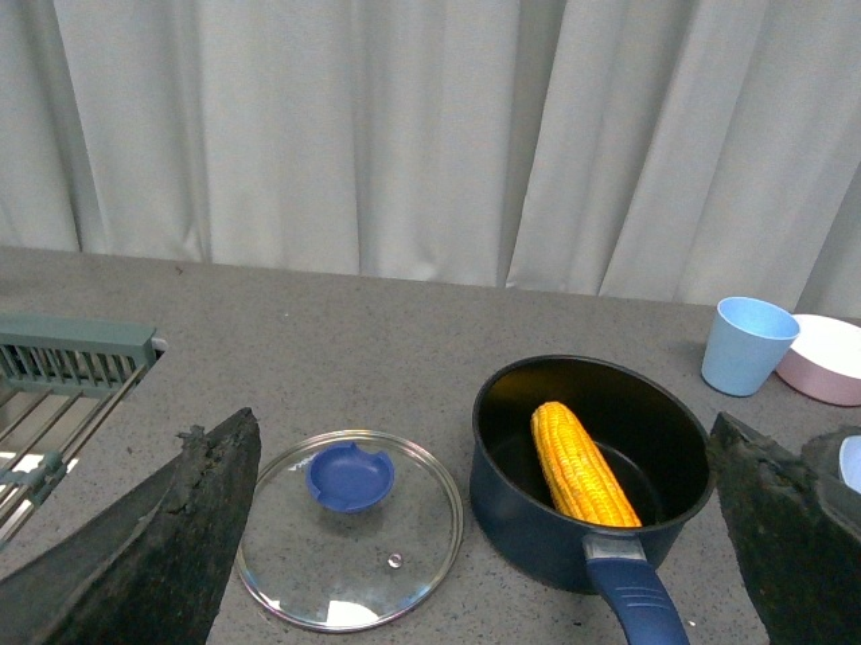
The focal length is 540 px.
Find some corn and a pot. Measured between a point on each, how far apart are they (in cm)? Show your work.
Corn: pixel (583, 464), depth: about 38.2 cm
Pot: pixel (517, 509), depth: about 34.4 cm
Difference across the image: about 5.7 cm
Depth difference = 38.2 - 34.4 = 3.8 cm
Straight-line distance = sqrt(difference across the image^2 + depth difference^2) = sqrt(5.7^2 + 3.8^2) = 6.9 cm
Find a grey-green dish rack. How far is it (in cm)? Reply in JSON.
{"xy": [67, 356], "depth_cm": 60.3}
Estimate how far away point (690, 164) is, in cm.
59.8
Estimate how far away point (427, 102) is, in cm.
59.5
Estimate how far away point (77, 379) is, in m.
0.62
